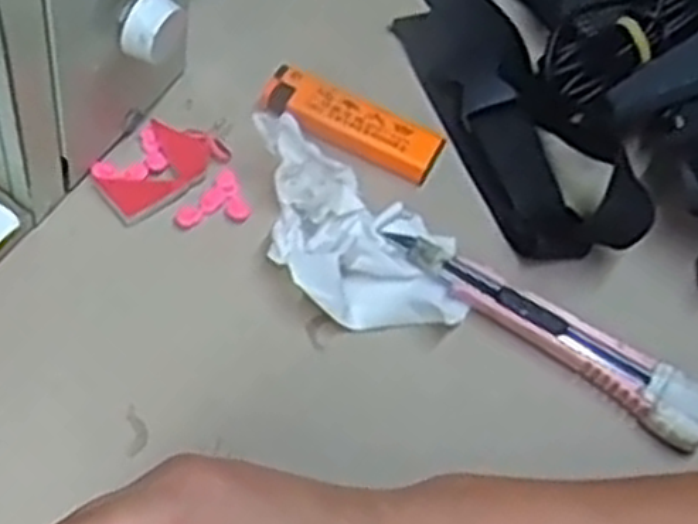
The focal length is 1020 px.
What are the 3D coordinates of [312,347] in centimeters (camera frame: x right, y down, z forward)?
(-1.6, 3.4, 40.9)

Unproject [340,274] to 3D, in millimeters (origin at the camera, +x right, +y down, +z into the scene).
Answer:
(-5, 5, 411)

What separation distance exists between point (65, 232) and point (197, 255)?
5.6cm

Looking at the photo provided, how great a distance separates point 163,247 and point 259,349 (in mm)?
60

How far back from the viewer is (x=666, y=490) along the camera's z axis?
34.5 cm

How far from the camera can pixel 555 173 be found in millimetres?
466

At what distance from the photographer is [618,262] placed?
1.470 feet

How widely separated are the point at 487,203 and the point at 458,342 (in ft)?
0.23

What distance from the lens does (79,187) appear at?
0.42 metres

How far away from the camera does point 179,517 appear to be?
0.879ft

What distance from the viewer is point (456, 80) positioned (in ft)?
1.58

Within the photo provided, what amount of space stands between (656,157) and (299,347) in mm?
182

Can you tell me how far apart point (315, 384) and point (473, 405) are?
62 millimetres

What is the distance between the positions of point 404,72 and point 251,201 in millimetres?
108

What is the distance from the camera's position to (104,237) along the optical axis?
419mm

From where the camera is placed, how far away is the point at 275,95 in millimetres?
468

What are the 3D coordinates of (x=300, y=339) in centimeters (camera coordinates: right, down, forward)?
(-2.1, 3.1, 41.0)

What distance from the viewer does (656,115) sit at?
1.526 feet
